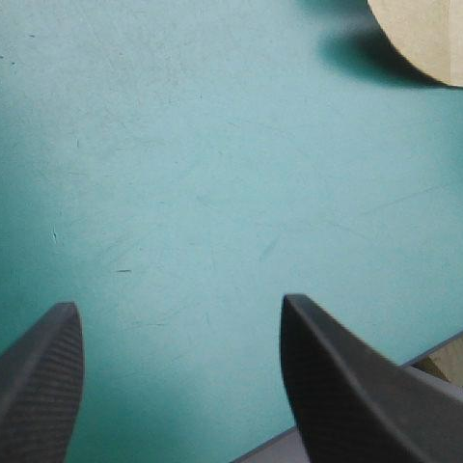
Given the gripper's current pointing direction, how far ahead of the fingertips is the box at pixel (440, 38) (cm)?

27.6

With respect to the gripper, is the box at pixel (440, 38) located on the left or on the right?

right

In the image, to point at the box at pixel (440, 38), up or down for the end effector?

up

